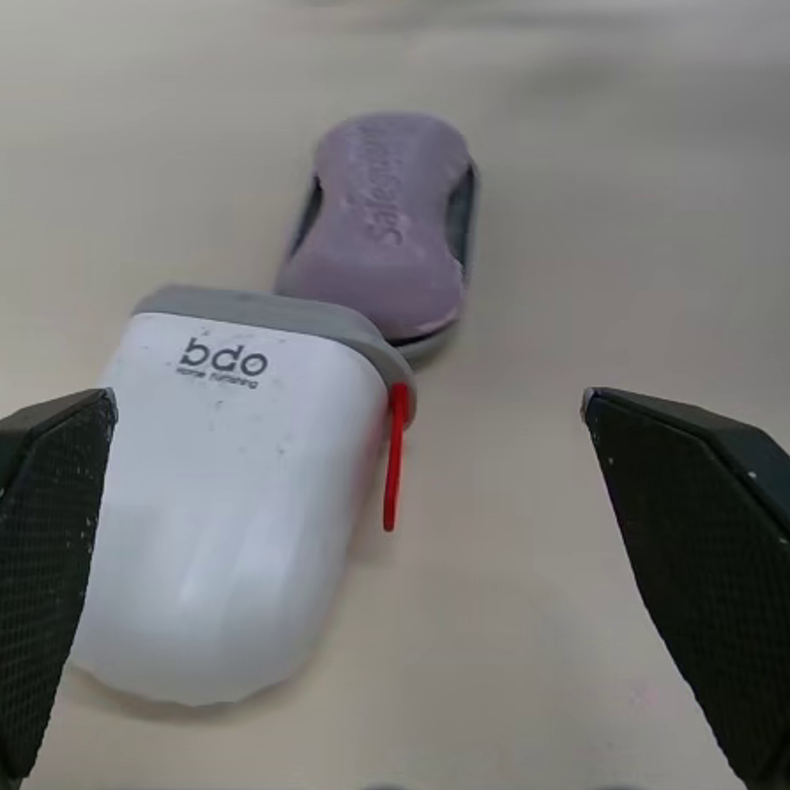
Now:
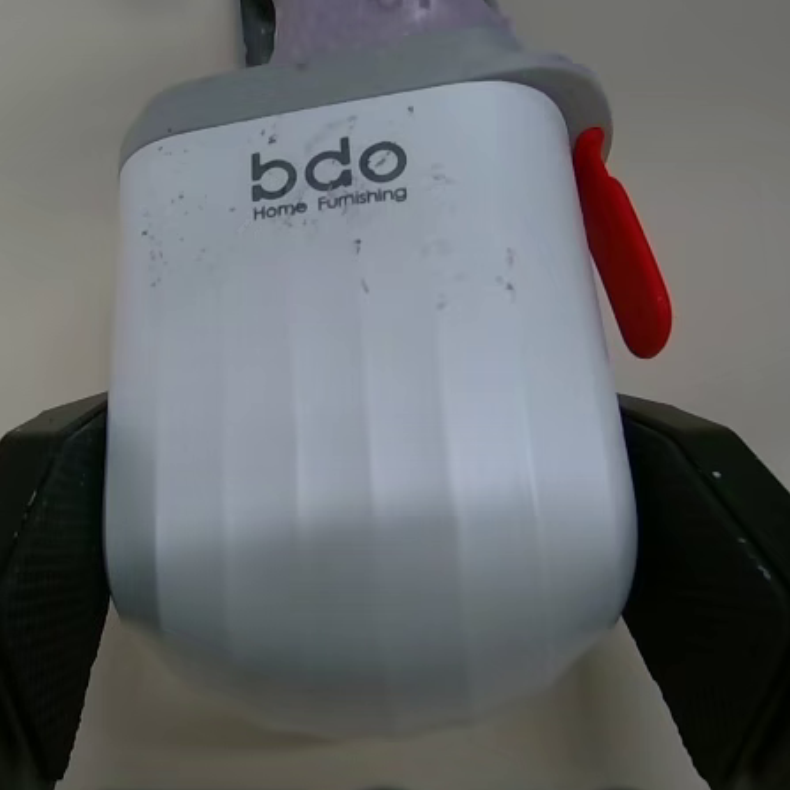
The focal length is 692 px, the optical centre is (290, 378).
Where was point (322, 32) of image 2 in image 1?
[349, 234]
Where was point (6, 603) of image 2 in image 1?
on the gripper
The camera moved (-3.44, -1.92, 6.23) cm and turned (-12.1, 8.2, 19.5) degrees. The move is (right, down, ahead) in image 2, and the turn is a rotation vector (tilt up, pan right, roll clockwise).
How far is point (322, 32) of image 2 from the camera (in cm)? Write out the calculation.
In image 1: (349, 234)
Lens distortion: small
Corrected for the turn = (349, 234) rotated by (12.1, -8.2, -19.5) degrees = (171, 79)
Shift in x = 171 - 322 = -151 px
Pixels from centre = 171 - 290 = -119 px
Depth = (focal length × move right - pixels from centre × move ahead) / shift = (692 × (-3.44) - (-119) × 6.23) / (-151) = (-2380.48 - (-741.37)) / (-151) = -1639.11 / (-151) = 10.9 cm
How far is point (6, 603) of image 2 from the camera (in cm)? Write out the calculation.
In image 1: it moves with the camera, so can't triangulate
Depth ≈ 6.0 cm
